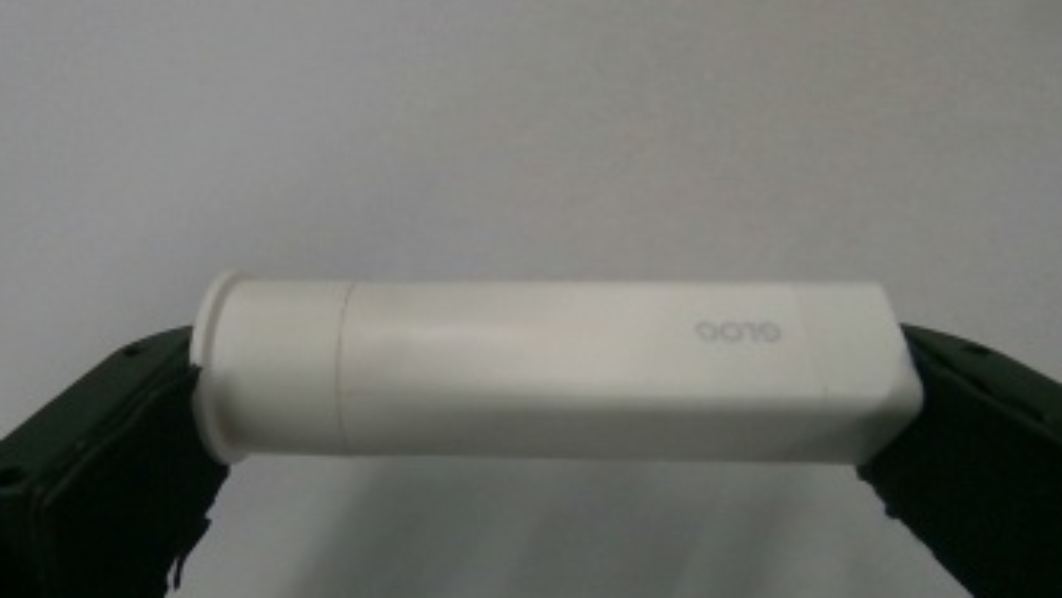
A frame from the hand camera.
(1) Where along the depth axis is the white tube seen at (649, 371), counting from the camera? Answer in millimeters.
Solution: The camera is 75 mm from the white tube seen at (649, 371).
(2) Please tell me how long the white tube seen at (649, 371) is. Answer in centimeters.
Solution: I'd guess 7.9 cm.
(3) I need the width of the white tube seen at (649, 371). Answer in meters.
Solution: My estimate is 0.020 m.
